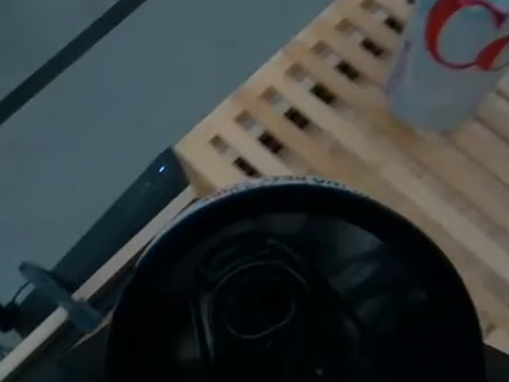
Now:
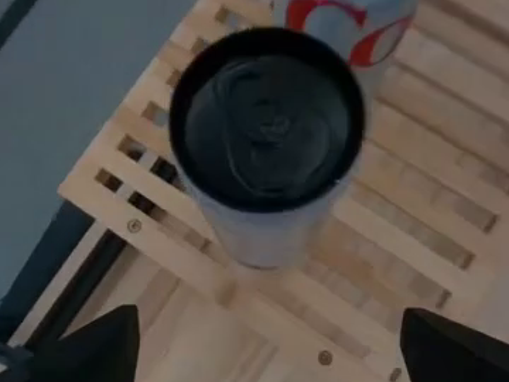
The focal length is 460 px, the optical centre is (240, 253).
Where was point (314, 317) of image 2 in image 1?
hidden
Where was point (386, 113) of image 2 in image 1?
[480, 130]
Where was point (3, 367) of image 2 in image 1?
[64, 316]
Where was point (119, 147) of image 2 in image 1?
[235, 119]
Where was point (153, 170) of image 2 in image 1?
[261, 139]
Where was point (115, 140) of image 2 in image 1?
[233, 113]
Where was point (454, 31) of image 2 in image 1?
out of view
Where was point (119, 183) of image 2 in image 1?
[226, 147]
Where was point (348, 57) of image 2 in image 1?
[474, 58]
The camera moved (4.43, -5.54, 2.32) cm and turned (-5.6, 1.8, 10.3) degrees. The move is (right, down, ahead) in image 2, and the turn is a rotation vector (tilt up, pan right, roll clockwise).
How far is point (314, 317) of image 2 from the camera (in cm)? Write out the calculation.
In image 1: hidden, so can't triangulate
Depth ≈ 27.0 cm
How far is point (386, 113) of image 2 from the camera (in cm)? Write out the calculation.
In image 1: (480, 130)
Lens distortion: small
Without the rotation = (480, 130) rotated by (5.6, -1.8, -10.3) degrees = (440, 42)
Disparity in y = 42 - 113 = -71 px
Pixels from centre = 42 - 253 = -211 px
Depth = (focal length · move down - pixels from centre · move ahead) / disparity = (460 · (-5.54) - (-211) · 2.32) / (-71) = (-2548.4 - (-489.52)) / (-71) = -2058.88 / (-71) = 29.0 cm
